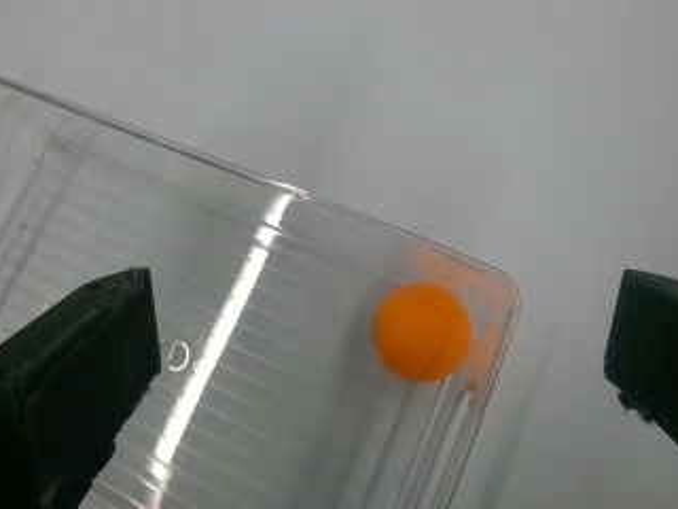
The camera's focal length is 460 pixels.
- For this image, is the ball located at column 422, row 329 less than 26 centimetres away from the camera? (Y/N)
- Y
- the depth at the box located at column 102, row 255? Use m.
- Roughly 0.245 metres from the viewpoint.
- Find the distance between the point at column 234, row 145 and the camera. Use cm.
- Roughly 25.0 centimetres from the viewpoint.
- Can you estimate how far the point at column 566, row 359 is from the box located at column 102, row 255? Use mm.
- Roughly 237 millimetres in a straight line.
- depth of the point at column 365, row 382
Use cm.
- It's about 21.5 centimetres away.
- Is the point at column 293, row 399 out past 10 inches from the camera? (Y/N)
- N
